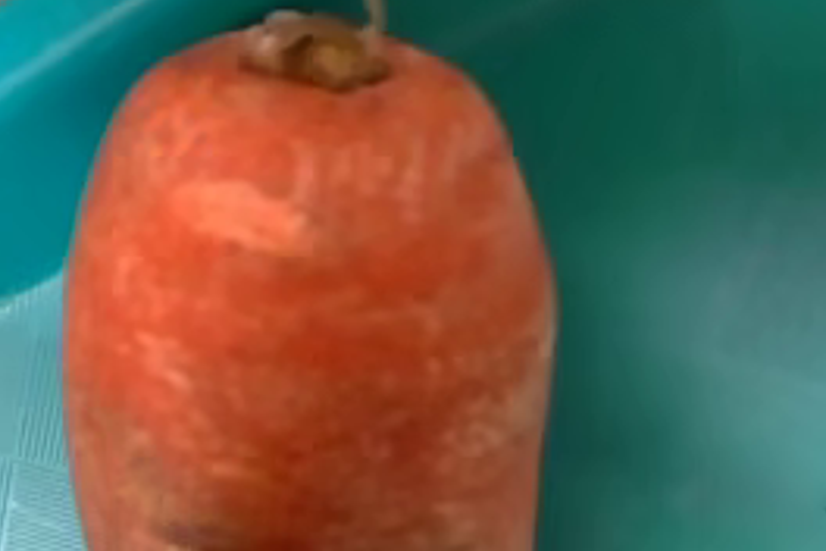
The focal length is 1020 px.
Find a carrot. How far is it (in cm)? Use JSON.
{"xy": [308, 327], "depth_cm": 5.7}
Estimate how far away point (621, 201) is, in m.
0.075
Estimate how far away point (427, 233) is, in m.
0.058
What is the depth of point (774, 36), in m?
0.070
